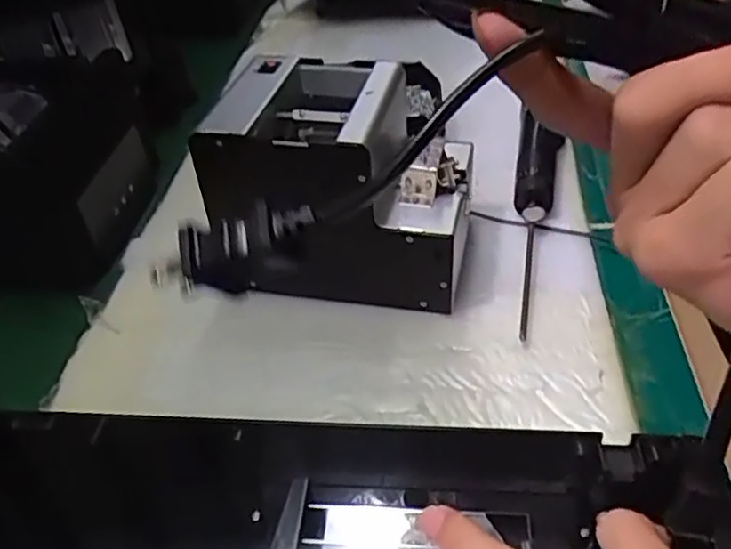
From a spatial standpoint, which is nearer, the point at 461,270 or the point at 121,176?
the point at 461,270

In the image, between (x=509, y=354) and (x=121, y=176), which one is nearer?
(x=509, y=354)

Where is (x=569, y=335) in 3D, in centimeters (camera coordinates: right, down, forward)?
(14.5, 4.3, 47.6)

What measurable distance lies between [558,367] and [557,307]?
0.058 meters

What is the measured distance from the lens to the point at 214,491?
11.79 inches

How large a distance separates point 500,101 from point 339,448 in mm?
550

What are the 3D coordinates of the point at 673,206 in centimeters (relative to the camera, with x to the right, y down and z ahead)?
(8.2, -1.8, 17.9)

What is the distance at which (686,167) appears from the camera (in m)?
0.173

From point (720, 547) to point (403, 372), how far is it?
264 mm

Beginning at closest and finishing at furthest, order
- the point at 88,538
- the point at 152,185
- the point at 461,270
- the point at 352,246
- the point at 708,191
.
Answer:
the point at 708,191 → the point at 88,538 → the point at 352,246 → the point at 461,270 → the point at 152,185

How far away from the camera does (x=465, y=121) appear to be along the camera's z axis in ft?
2.390

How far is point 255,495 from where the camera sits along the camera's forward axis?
11.65 inches

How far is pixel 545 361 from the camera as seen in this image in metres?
0.458

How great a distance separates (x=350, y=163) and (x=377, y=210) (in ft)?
0.153

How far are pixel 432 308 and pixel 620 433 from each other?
15.6cm

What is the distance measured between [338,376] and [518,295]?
0.495ft

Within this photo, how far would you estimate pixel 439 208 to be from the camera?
1.563 ft

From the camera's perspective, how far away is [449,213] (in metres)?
0.473

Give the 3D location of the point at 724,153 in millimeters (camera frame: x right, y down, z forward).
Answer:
(88, -29, 163)

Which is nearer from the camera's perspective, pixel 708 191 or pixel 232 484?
pixel 708 191

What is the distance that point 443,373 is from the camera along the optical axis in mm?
458

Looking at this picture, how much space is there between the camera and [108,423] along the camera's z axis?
0.275m

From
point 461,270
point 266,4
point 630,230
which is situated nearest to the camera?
point 630,230
